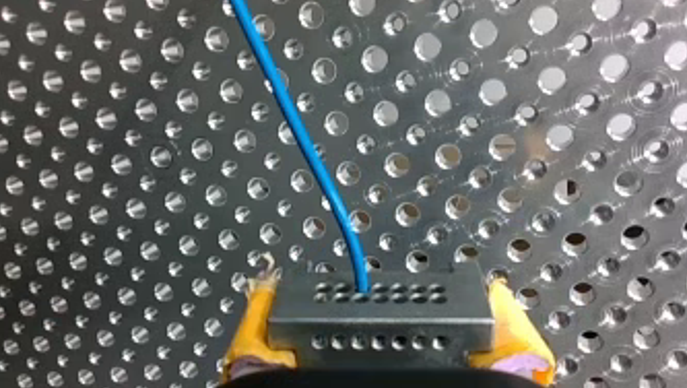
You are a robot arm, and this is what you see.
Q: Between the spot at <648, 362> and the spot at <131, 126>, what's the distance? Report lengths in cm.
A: 22.8 centimeters
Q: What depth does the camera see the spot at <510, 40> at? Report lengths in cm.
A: 21.4 centimeters
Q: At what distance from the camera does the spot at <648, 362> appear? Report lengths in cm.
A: 22.9 centimeters
